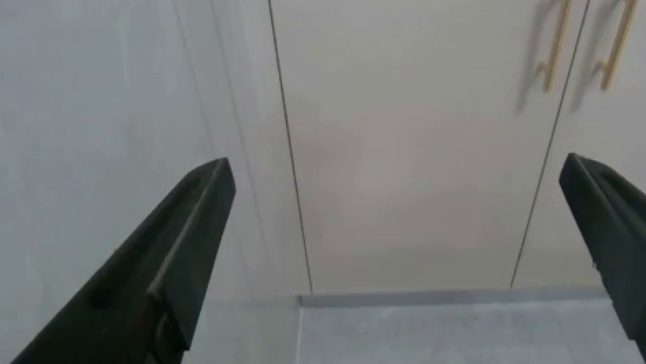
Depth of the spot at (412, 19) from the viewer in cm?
54.0
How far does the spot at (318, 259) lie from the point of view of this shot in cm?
80.5
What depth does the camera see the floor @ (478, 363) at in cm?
84.0
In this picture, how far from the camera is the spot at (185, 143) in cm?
37.0
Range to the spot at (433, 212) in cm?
73.6
